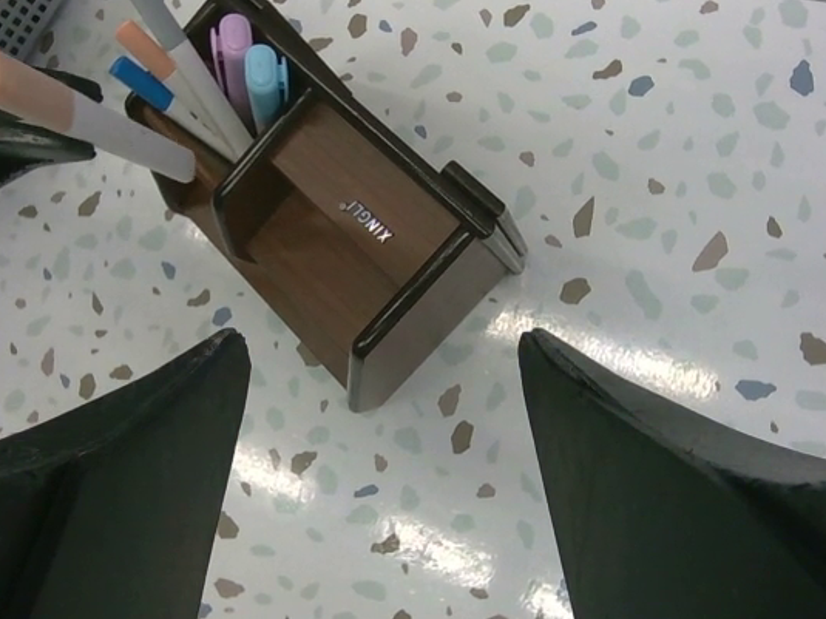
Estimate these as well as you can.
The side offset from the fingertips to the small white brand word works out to 0.6 in to the left.
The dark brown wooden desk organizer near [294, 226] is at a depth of 12.9 in.
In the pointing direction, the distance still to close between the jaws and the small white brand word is 4.4 in.
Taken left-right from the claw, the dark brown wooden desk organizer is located 1.9 in to the left.
